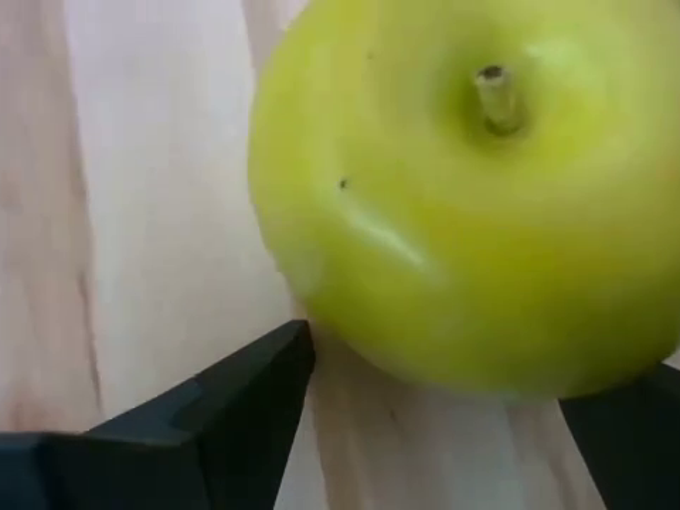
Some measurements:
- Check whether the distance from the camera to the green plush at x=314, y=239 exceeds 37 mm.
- I can't spot any green plush.
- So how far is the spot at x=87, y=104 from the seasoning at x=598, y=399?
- The camera can't see the seasoning from here.
